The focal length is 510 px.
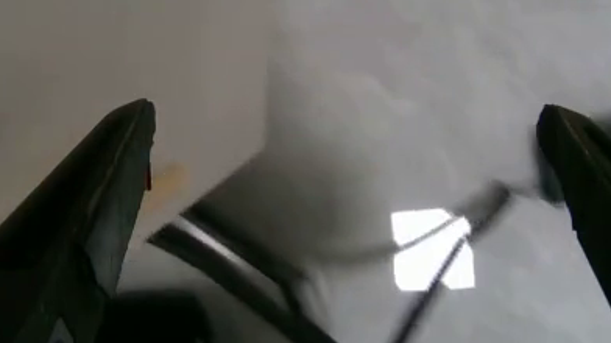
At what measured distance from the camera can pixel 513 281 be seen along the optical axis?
796 mm

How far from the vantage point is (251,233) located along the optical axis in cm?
80.2

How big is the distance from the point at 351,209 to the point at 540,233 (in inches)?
11.38

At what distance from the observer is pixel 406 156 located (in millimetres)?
769

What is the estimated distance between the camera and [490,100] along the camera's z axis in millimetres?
756

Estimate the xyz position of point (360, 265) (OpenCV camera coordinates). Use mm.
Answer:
(85, 144, 801)

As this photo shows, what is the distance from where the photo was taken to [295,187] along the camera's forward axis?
2.575 feet

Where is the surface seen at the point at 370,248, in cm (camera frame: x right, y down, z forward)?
(9.9, 11.7, 79.6)

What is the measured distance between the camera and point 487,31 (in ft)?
2.44

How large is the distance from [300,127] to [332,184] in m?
0.10

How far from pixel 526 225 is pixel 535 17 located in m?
0.31

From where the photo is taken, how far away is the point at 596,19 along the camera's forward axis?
29.17 inches

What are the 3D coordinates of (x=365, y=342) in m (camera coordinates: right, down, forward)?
(0.094, 0.266, 0.826)

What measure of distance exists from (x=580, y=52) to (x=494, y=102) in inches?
5.85

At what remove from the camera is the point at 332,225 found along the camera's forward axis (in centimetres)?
79.2

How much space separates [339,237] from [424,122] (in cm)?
21.9

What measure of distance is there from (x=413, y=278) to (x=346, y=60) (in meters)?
0.35

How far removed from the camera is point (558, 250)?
785mm
